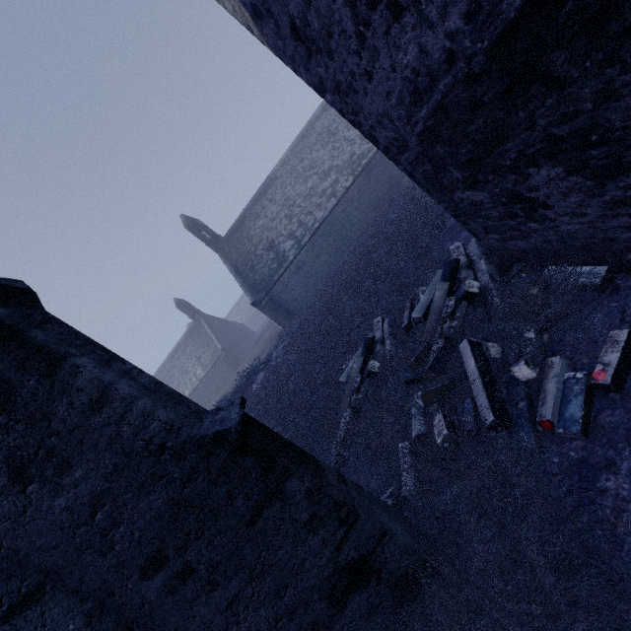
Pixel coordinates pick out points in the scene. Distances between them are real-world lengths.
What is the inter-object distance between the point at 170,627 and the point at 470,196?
15.1ft

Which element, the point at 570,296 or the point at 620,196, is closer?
the point at 620,196

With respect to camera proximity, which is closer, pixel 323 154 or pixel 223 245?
pixel 323 154

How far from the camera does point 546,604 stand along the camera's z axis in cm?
180

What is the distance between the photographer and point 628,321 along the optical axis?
8.89ft

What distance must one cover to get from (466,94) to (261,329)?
54.2 metres

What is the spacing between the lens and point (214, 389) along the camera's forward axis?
42.4m

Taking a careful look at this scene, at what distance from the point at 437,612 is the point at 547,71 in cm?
337

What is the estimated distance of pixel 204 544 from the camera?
202 cm

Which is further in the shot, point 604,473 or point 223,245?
point 223,245

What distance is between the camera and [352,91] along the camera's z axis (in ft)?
11.5

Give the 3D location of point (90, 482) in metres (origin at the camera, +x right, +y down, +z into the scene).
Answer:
(-1.34, 0.99, 1.88)

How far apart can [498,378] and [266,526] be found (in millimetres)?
2642

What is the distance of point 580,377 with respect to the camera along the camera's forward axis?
2.64 meters

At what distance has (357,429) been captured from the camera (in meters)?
4.66

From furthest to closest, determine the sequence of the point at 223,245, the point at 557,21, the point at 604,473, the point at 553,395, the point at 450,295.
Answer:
the point at 223,245 > the point at 450,295 > the point at 553,395 > the point at 604,473 > the point at 557,21

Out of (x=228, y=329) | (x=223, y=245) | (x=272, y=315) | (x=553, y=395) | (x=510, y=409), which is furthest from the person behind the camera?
(x=228, y=329)

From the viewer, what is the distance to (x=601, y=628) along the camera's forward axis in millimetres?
1553

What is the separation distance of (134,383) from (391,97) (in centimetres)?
341

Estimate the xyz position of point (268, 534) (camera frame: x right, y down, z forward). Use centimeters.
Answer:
(-31, 146, 210)

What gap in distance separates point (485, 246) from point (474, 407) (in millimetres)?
2563

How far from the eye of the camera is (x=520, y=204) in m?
3.16

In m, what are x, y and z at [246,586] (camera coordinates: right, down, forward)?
(-0.45, 1.77, 2.07)
